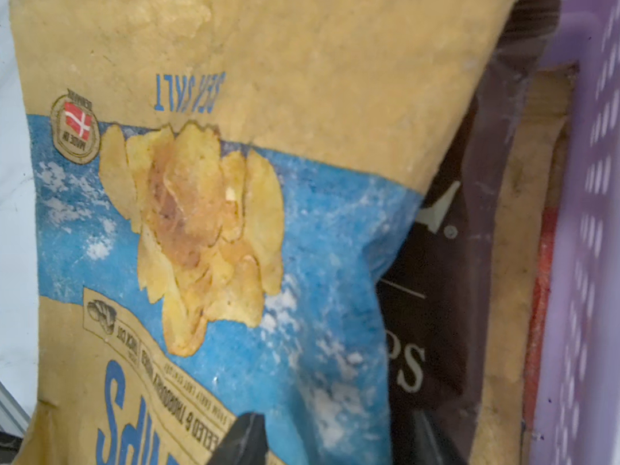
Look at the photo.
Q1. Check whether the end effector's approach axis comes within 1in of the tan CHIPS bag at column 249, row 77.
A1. no

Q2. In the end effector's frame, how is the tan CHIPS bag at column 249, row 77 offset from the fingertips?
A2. left 1.0in, up 2.8in, forward 2.0in

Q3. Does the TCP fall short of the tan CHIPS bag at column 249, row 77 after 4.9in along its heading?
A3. no

